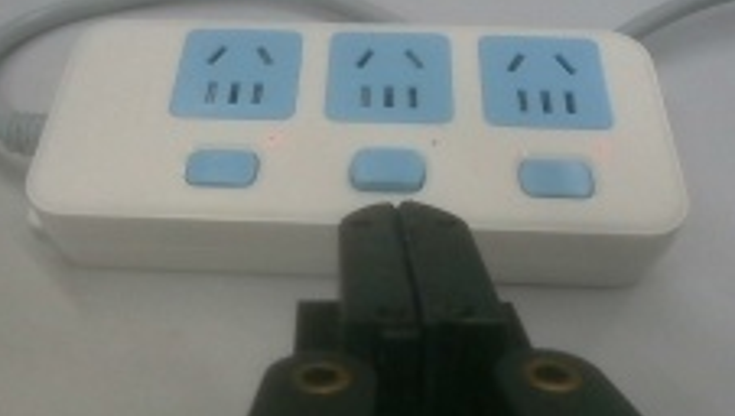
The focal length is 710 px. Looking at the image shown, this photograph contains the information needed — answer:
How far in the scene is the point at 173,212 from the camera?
17.2 centimetres

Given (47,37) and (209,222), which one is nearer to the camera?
(209,222)

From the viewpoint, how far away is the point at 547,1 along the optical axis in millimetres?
259

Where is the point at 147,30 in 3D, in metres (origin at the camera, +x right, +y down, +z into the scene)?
(-0.065, -0.053, 0.207)

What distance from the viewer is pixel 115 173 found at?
0.583 feet

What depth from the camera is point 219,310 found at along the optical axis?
0.189 m

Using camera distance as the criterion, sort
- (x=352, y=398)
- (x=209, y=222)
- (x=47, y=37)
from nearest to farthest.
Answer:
(x=352, y=398) → (x=209, y=222) → (x=47, y=37)

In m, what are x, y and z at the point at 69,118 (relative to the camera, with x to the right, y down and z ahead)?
(-0.081, -0.024, 0.187)

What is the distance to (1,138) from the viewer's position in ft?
0.656

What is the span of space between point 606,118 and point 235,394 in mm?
120

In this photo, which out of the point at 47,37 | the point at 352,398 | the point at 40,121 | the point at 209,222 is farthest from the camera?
the point at 47,37

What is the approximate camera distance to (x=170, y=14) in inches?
9.94

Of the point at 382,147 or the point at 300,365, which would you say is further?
the point at 382,147

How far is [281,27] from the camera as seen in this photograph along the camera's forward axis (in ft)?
0.684

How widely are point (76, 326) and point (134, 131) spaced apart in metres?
0.055

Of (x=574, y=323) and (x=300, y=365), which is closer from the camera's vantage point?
(x=300, y=365)

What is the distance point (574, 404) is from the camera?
0.068 meters

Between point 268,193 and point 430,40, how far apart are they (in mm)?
69

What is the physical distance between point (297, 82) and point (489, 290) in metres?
0.121

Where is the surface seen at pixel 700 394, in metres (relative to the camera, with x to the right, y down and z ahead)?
(0.083, 0.047, 0.180)

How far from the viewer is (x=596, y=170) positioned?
181mm

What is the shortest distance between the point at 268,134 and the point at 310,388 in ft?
0.399

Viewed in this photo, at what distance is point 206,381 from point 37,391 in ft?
0.141
